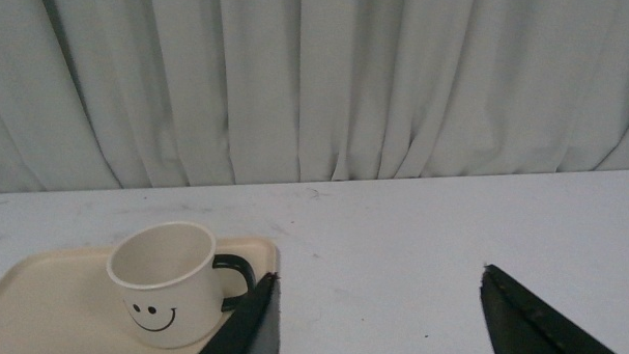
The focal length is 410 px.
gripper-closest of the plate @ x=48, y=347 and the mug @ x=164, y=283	The mug.
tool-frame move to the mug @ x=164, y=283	Left 14.1 cm, down 16.5 cm and forward 17.0 cm.
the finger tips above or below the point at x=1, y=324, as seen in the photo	Above.
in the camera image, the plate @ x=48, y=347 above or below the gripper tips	Below.
